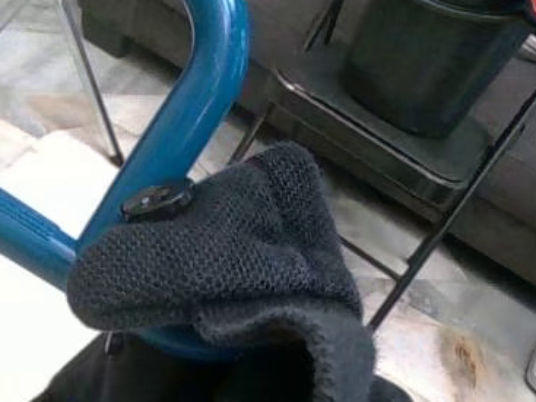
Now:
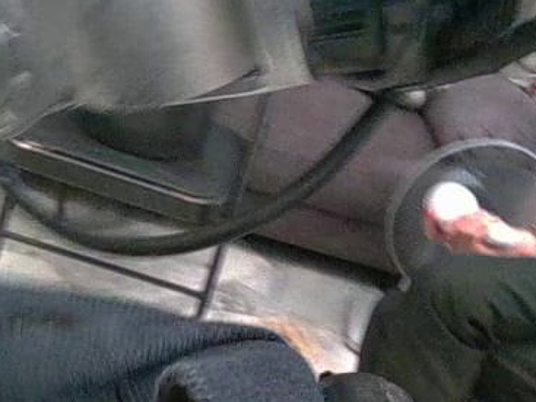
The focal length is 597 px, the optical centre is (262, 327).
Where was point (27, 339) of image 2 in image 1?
moved
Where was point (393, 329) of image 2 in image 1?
out of view
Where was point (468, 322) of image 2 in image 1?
out of view
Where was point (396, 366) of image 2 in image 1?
out of view
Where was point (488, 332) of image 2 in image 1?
out of view
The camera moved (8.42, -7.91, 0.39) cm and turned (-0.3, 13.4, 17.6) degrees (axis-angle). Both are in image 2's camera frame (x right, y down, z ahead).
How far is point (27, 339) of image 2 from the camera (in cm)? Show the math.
Same point in image 1: it moved, so can't triangulate
Depth by eye ≈ 7.9 cm
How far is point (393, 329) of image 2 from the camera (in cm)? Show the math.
Same point in image 1: out of view, so can't triangulate
Depth by eye ≈ 78.3 cm
